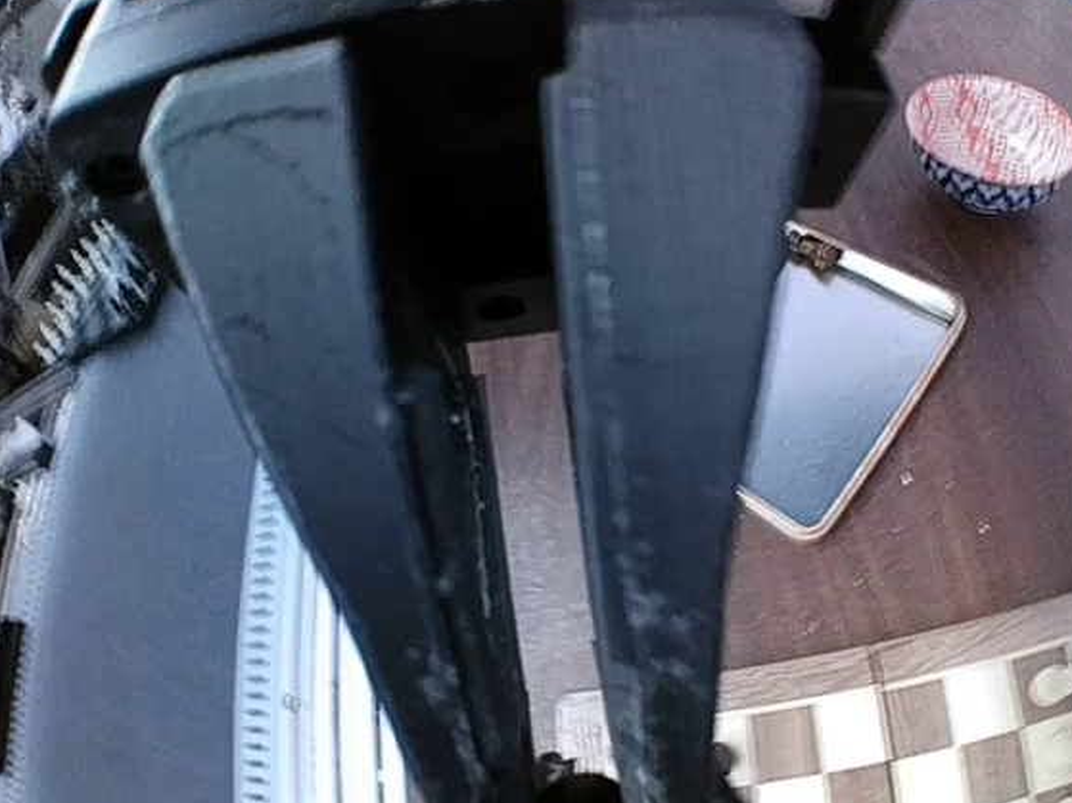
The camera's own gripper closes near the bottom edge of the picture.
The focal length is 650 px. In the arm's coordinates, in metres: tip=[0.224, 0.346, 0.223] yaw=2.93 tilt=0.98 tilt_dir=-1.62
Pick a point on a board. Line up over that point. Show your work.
Board: at (896, 771)
Going straight down, the gripper lands at: (628, 778)
Offset right in the image ~ 0.069 m
Offset up in the image ~ -0.005 m
Image right, in the arm's axes = (cos(yaw), sin(yaw)) = (cos(2.93), sin(2.93)) = (-0.978, 0.210)
Image up, in the arm's axes = (-sin(yaw), cos(yaw)) = (-0.210, -0.978)
Move = offset right * image right + offset up * image up = 0.069 * (-0.978, 0.210) + (-0.005) * (-0.210, -0.978) = (-0.066, 0.019) m
New position = tip + move = (0.224, 0.346) + (-0.066, 0.019) = (0.158, 0.365) m
Distance to move = sqrt((-0.066)**2 + 0.019**2) = 0.069 m
Already lined up (within 0.02 m)? 0.069 >= 0.02, so no
